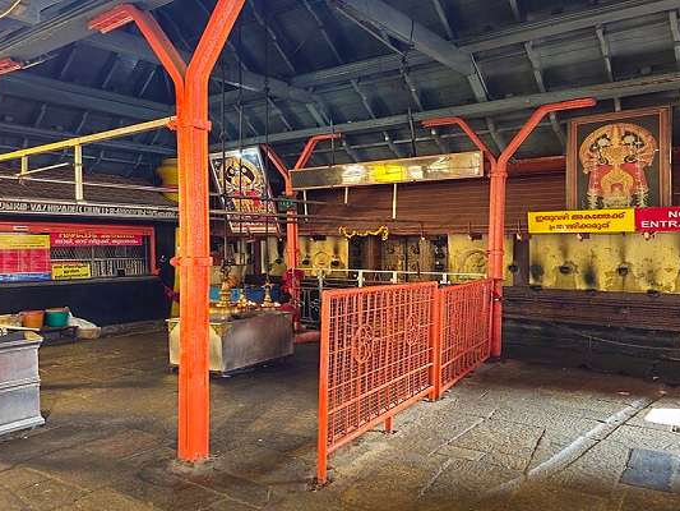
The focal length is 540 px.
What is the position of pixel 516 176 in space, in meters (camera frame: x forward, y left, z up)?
(10.75, -3.46, 1.55)

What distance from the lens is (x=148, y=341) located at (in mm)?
10649

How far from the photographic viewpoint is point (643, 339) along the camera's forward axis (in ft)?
32.2

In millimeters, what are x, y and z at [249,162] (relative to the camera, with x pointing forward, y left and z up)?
(12084, 2067, 2104)

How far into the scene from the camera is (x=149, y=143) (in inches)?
486

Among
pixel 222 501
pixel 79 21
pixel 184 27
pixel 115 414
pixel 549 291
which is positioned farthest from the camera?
pixel 549 291

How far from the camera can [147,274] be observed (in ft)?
42.6

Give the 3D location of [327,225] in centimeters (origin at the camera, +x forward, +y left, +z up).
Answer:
(1302, 32, 73)

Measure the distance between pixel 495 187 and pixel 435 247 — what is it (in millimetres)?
3052

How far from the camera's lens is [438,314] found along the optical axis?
254 inches

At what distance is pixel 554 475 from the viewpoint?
4.52 meters

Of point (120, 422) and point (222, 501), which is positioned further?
point (120, 422)

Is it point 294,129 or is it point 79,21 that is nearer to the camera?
point 79,21

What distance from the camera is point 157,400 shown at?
6548mm

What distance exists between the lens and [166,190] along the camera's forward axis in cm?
499

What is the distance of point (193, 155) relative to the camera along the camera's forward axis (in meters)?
4.71

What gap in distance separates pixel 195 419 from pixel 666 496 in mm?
3773

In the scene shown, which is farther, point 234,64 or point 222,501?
point 234,64

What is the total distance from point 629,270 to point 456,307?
460cm

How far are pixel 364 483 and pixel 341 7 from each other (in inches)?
185

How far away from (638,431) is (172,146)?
35.8 feet

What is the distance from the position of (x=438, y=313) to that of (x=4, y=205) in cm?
802

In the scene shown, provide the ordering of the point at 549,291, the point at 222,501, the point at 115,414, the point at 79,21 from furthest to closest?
the point at 549,291 > the point at 115,414 > the point at 79,21 > the point at 222,501
